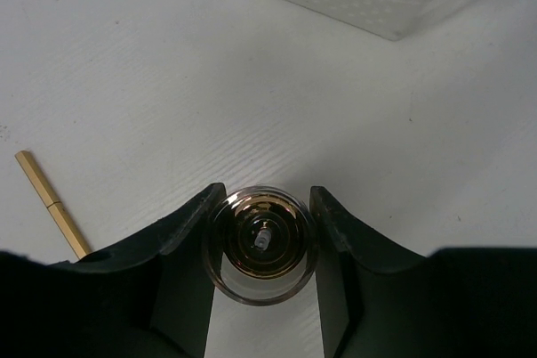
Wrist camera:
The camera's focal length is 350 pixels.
the tan pencil distance to camera (metres) = 0.214
sideways move to the tan pencil (metres) = 0.154 to the left
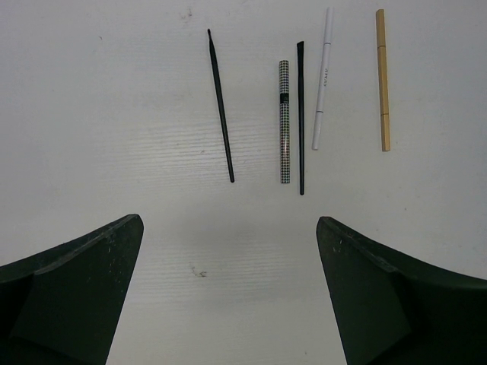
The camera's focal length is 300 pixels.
the black pencil at (211, 47) distance to camera (metres) = 0.309
sideways move to the white pencil at (327, 43) (metres) = 0.097 to the right
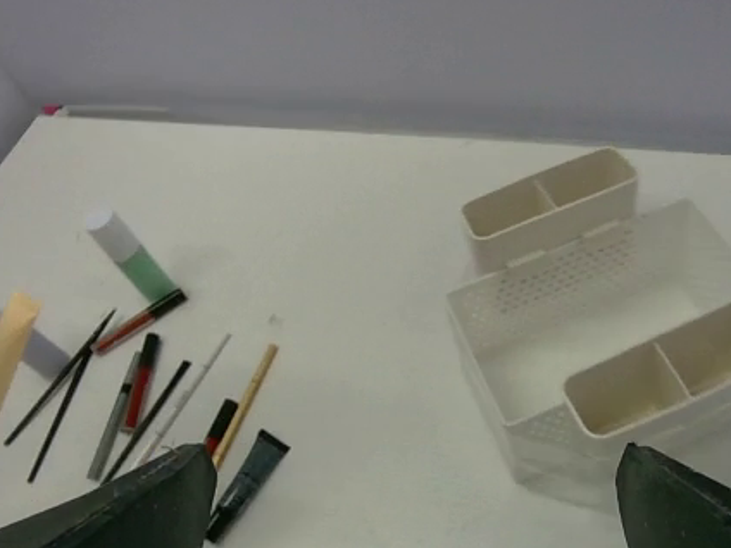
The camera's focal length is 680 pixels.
the white compartment box at (538, 214) distance to camera (metres) = 0.507
sideways move to the white compartment box at (538, 214) (metres) = 0.093 to the right
